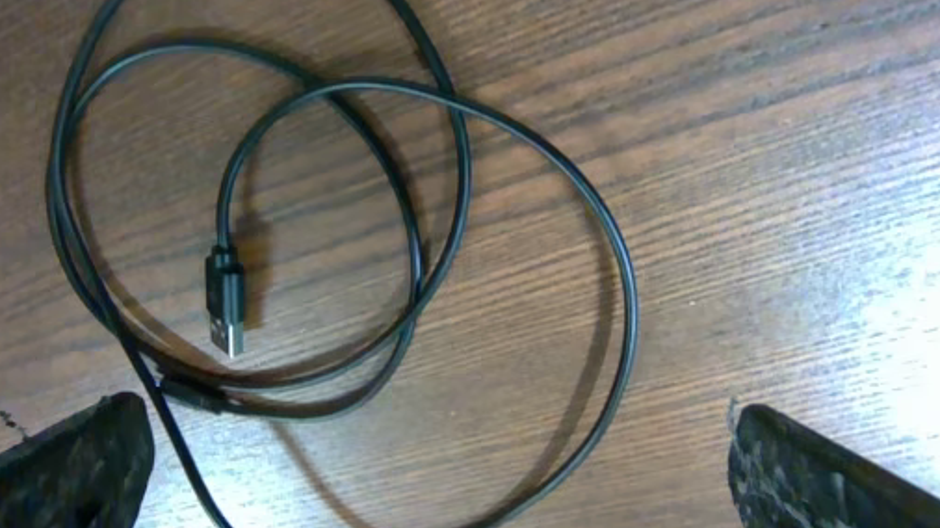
Suppose you drive the end effector forward by 4.3 cm. Would you still come up short of the small plug near (221,266)? Answer yes or no.
Yes.
Estimate how far the small plug near (221,266) sits to the left or right of the gripper tips. [centimetres]
6.7 cm to the left.
